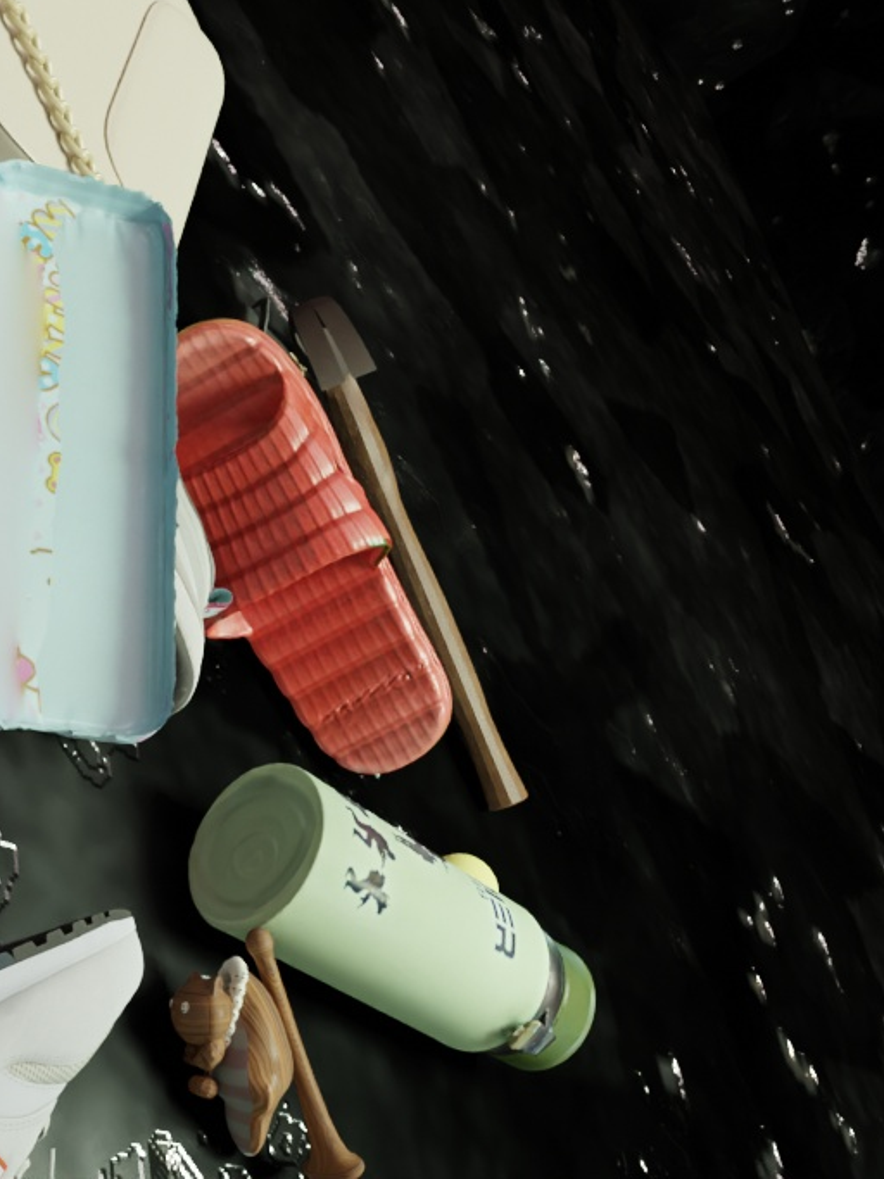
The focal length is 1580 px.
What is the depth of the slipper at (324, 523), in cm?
77.1
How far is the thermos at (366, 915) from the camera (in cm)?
73.1
